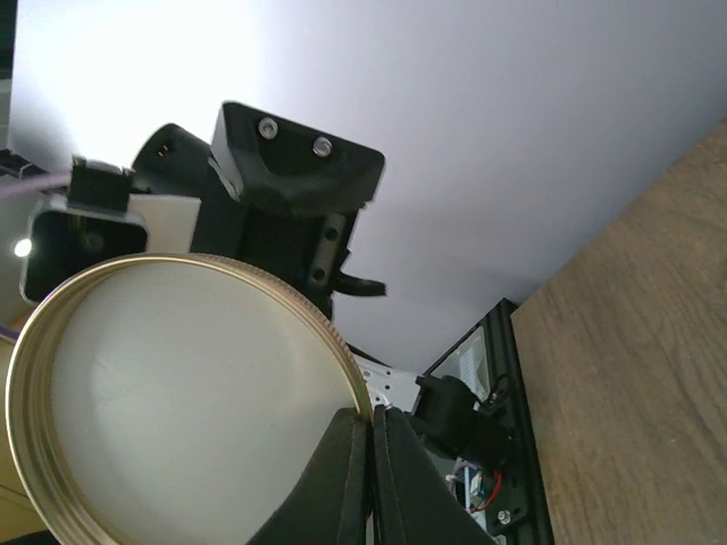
Prompt: Tell me if pixel (634, 84) is beyond 33 cm from the camera. True or false?
Response: true

Prompt: For this image, is the camera closer to pixel (593, 109) or not, when compared with pixel (63, 219)? True or false?
Response: false

Prompt: Find out if pixel (136, 383) is farther than 5 cm from the camera
True or false?
Response: true

Prompt: 5 cm — is pixel (298, 382) closer than that to the camera? True or false?
Response: false

